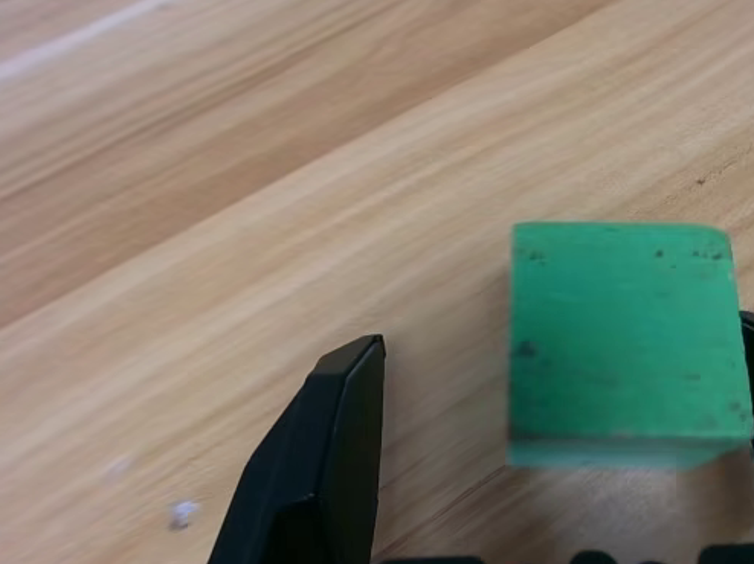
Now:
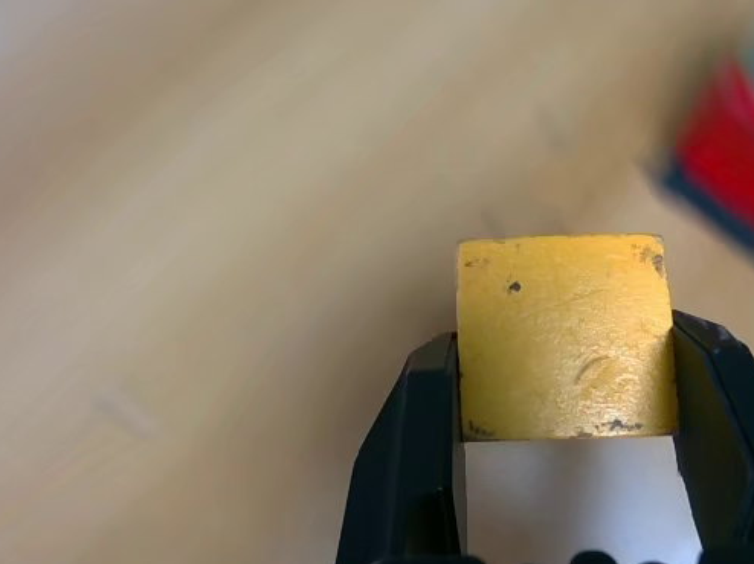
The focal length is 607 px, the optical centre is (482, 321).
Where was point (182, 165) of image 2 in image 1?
[329, 204]
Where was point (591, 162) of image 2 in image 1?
out of view
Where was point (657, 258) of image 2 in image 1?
moved
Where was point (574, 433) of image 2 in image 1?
moved
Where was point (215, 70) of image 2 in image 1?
[400, 100]
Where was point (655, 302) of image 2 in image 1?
moved
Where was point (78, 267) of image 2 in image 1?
[168, 302]
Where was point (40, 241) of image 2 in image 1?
[135, 258]
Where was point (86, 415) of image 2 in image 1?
[112, 507]
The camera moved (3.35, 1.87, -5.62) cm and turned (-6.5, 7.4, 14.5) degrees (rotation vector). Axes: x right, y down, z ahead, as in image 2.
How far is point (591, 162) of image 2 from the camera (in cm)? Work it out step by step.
Match in image 1: out of view, so can't triangulate
Depth ≈ 21.1 cm
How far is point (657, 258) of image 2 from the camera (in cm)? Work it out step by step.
Match in image 1: it moved, so can't triangulate
Depth ≈ 11.8 cm
